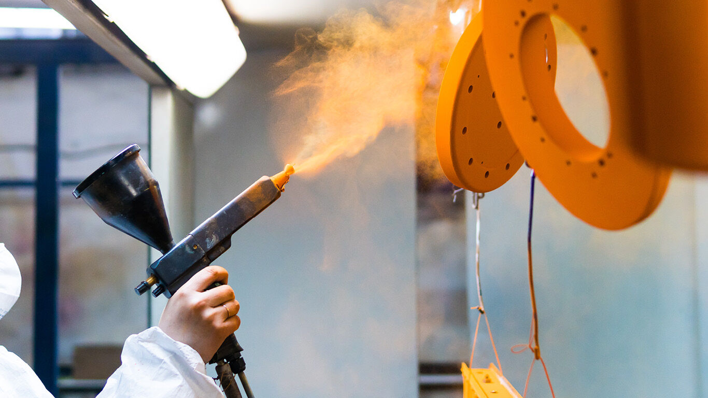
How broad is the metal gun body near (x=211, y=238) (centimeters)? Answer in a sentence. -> In reality, the metal gun body near (x=211, y=238) is 3.8 cm wide.
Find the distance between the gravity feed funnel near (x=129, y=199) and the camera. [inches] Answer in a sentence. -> Looking through the camera, the gravity feed funnel near (x=129, y=199) is about 17.7 in away.
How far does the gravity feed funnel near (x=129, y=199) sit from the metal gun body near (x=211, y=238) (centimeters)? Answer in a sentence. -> As the crow flies, the metal gun body near (x=211, y=238) to the gravity feed funnel near (x=129, y=199) is 8.9 cm.
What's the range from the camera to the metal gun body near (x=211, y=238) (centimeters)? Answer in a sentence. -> The distance from the camera to the metal gun body near (x=211, y=238) is 47.5 cm.
